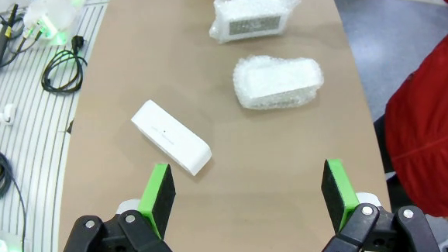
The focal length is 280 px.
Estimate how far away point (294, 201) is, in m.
0.44
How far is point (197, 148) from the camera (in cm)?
41.2
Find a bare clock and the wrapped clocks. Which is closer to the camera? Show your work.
Bare clock: at (170, 136), depth ≈ 41.8 cm
Wrapped clocks: at (252, 17), depth ≈ 55.5 cm
Compare the depths: 41.8 < 55.5
Answer: bare clock
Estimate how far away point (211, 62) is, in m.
0.58
